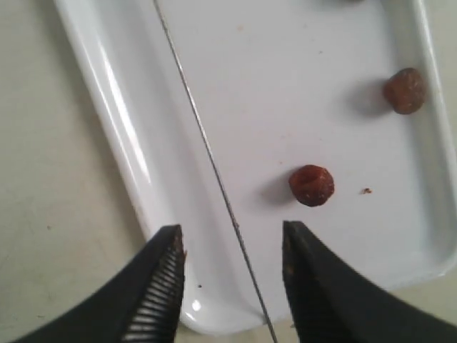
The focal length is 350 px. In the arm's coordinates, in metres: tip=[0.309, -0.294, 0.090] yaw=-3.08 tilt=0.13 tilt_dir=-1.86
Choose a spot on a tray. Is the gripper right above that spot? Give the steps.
Tray: at (286, 75)
Going straight down, the gripper lands at: (222, 169)
Gap right in the picture ≈ 0.038 m
Gap up in the picture ≈ 0.057 m
Picture right, in the arm's axes = (cos(yaw), sin(yaw)) = (cos(-3.08), sin(-3.08)) = (-0.998, -0.062)
Picture up, in the arm's axes = (-sin(yaw), cos(yaw)) = (0.062, -0.998)
Move = gap right · picture right + gap up · picture up = 0.038 · (-0.998, -0.062) + 0.057 · (0.062, -0.998) = (-0.034, -0.059) m
Target = tip + move = (0.309, -0.294) + (-0.034, -0.059) = (0.275, -0.353) m
Distance to move = √((-0.034)² + (-0.059)²) = 0.068 m
Lined up (within 0.02 m)? 0.068 ≥ 0.02, so no
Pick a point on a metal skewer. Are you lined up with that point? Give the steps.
Metal skewer: at (235, 224)
Going straight down, the gripper lands at: (222, 169)
Gap right in the picture ≈ 0.008 m
Gap up in the picture ≈ -0.036 m
Picture right, in the arm's axes = (cos(yaw), sin(yaw)) = (cos(-3.08), sin(-3.08)) = (-0.998, -0.062)
Picture up, in the arm's axes = (-sin(yaw), cos(yaw)) = (0.062, -0.998)
Move = gap right · picture right + gap up · picture up = 0.008 · (-0.998, -0.062) + (-0.036) · (0.062, -0.998) = (-0.010, 0.035) m
Target = tip + move = (0.309, -0.294) + (-0.010, 0.035) = (0.299, -0.259) m
Distance to move = √((-0.010)² + 0.035²) = 0.036 m
Lined up (within 0.02 m)? 0.036 ≥ 0.02, so no
